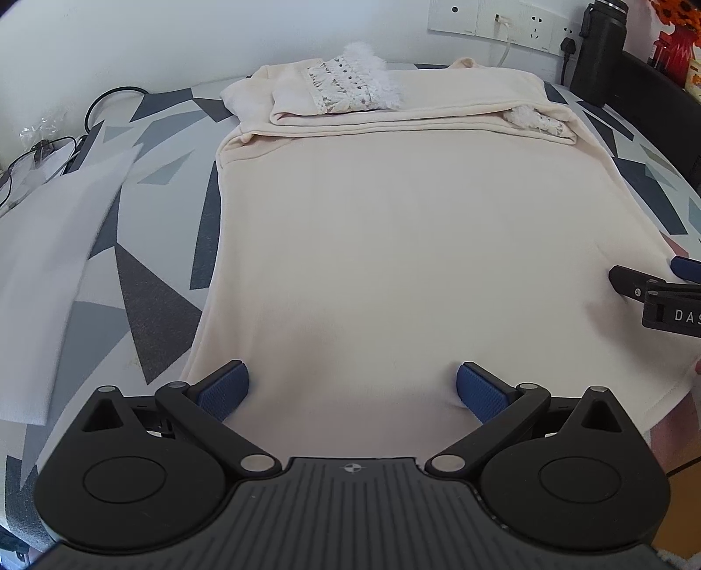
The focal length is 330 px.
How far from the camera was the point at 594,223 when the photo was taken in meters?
0.215

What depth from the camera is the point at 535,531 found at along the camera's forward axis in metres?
0.037

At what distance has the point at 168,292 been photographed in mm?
180

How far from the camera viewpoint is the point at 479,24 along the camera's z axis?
371 millimetres

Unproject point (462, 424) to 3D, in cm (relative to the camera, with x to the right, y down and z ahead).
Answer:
(5.1, 6.1, 13.6)

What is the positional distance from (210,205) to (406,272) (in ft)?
0.500

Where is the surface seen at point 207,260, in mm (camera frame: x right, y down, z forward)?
(-91, -20, 194)

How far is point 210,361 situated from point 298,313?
0.052 metres

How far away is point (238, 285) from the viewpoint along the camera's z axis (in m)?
0.179

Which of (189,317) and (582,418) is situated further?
(189,317)

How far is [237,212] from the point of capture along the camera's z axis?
0.214 m

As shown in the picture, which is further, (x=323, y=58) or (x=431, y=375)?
(x=323, y=58)

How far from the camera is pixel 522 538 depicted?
0.037m

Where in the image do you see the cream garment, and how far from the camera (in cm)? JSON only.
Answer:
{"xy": [412, 246], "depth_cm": 19.6}

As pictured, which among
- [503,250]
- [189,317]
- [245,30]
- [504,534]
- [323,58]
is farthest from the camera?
[323,58]

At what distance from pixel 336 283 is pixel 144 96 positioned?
1.619 feet

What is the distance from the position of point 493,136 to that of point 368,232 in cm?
19.8

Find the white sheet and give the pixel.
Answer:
[53, 246]

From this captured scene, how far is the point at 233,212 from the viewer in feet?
0.699
